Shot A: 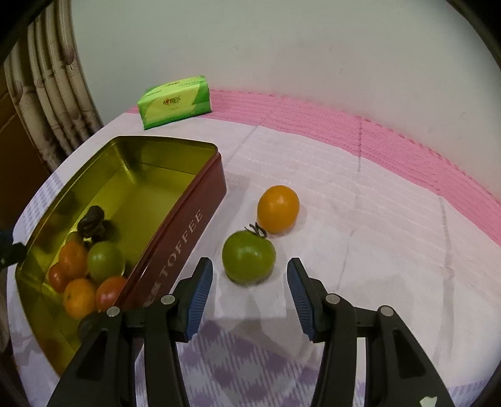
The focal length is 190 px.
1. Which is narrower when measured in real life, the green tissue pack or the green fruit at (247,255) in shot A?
The green fruit
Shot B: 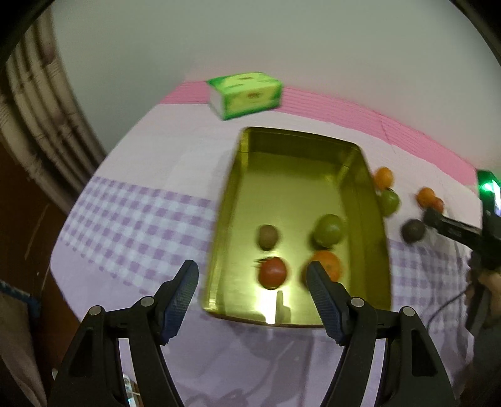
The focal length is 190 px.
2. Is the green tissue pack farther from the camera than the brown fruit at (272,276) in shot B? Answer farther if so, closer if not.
Farther
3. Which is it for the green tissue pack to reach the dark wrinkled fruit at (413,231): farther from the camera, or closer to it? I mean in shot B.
Closer
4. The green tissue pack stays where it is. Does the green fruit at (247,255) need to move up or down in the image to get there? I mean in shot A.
Up
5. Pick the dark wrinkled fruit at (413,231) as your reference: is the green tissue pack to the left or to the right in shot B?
Left
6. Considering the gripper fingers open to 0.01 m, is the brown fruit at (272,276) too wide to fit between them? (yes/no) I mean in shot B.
Yes
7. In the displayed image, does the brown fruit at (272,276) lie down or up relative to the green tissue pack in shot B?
Down
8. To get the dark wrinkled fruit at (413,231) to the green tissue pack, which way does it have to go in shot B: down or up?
Up
